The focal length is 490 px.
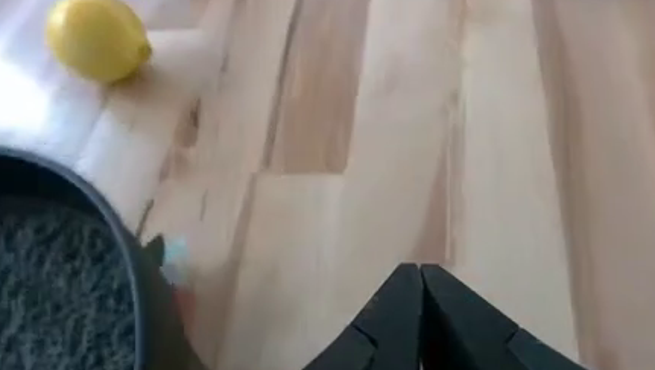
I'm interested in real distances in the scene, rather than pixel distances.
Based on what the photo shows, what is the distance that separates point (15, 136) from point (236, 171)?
126 mm

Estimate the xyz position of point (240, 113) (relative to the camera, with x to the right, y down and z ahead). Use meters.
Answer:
(-0.041, -0.034, 0.246)

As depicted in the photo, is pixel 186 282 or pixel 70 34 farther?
pixel 70 34

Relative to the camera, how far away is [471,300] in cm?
8.3

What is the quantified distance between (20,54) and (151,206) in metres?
0.157

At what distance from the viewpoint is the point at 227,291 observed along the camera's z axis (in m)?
0.193

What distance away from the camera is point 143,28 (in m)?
0.272

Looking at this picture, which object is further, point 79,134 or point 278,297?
point 79,134

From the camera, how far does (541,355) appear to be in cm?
6.2

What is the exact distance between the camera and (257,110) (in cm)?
24.5

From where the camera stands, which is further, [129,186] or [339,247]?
[129,186]

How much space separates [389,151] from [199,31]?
14.3cm

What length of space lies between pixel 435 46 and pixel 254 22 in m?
0.104

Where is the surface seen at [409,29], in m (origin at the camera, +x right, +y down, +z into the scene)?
(0.043, -0.080, 0.256)

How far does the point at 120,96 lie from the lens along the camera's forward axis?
0.886 ft

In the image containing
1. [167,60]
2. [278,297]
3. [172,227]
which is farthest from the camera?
[167,60]

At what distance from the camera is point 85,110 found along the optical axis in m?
0.269

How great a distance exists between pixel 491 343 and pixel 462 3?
9.14 inches

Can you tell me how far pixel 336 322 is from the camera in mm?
176

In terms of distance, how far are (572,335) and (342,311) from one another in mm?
80

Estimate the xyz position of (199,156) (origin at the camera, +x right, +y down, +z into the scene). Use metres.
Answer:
(-0.058, -0.013, 0.235)

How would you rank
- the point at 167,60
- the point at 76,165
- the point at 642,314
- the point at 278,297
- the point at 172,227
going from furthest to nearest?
the point at 167,60, the point at 76,165, the point at 172,227, the point at 278,297, the point at 642,314

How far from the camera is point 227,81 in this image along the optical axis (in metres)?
0.261
